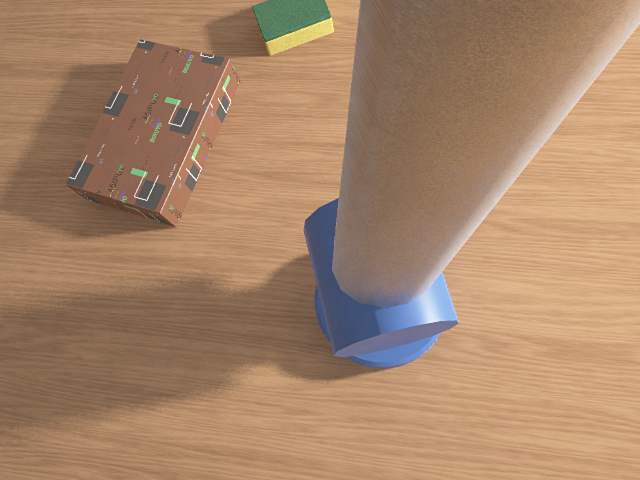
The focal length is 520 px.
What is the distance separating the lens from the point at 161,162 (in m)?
0.616

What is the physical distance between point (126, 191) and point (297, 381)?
0.294 metres

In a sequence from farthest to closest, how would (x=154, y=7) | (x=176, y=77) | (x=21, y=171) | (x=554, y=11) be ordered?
1. (x=154, y=7)
2. (x=21, y=171)
3. (x=176, y=77)
4. (x=554, y=11)

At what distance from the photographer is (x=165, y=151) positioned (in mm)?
620

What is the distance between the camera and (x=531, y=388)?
53.0cm

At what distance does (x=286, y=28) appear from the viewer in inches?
26.39

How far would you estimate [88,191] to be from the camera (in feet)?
2.026

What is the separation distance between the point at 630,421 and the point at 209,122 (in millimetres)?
561

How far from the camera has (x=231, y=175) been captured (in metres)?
0.653

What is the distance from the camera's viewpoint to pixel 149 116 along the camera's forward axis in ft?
2.096

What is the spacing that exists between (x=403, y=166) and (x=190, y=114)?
49.0 centimetres

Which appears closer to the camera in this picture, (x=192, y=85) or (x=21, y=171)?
(x=192, y=85)

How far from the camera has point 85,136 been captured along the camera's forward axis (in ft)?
2.302

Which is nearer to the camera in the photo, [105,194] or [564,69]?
[564,69]

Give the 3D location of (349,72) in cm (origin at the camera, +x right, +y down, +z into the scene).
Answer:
(3.8, -21.7, 67.7)

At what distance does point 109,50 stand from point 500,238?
0.590 metres

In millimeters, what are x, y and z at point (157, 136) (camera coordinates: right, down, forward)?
(-195, -124, 628)
